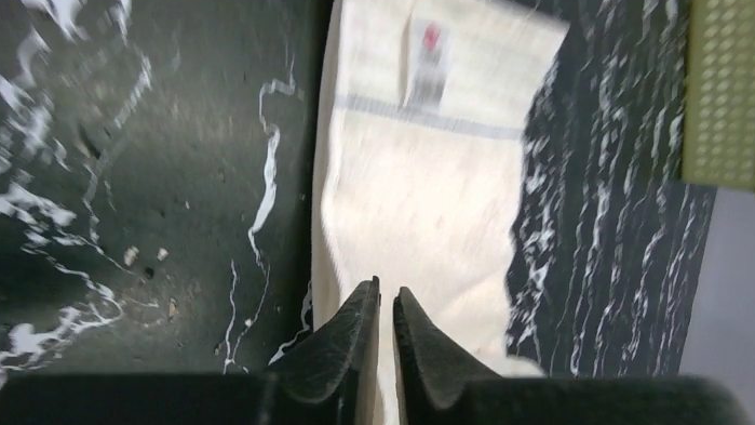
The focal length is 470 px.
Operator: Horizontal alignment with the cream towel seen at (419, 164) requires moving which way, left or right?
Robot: Right for the cream towel seen at (419, 164).
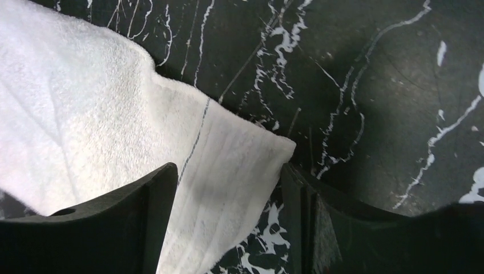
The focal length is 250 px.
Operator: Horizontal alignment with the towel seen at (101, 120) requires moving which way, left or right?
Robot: Left for the towel seen at (101, 120).
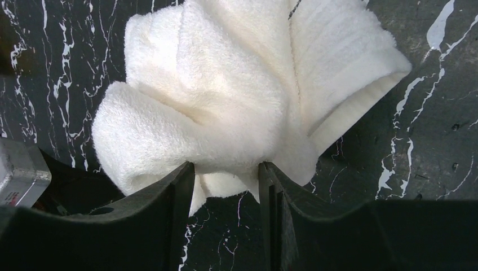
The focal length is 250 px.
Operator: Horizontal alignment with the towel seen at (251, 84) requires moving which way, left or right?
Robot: Right for the towel seen at (251, 84).
